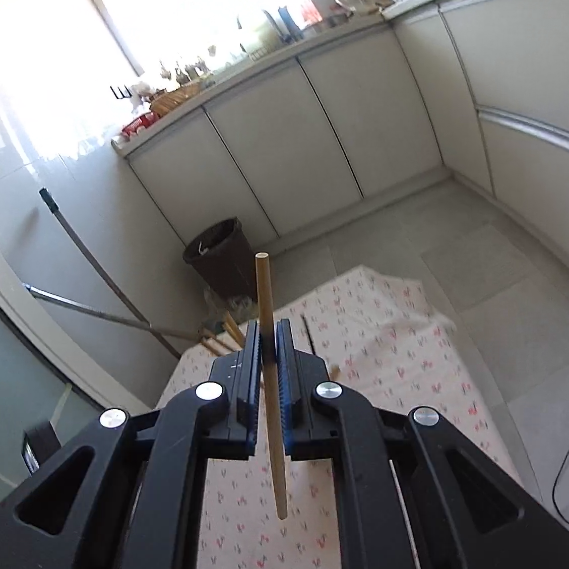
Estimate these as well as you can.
Input: Sharing only one half of the picture, right or left, which half would mostly leave out the cherry-print cloth at (373, 325)?
Output: Left.
Input: Would the part of the cherry-print cloth at (373, 325) be in the half of this photo touching the neighbouring image if the neighbour went on the right?
Output: Yes.
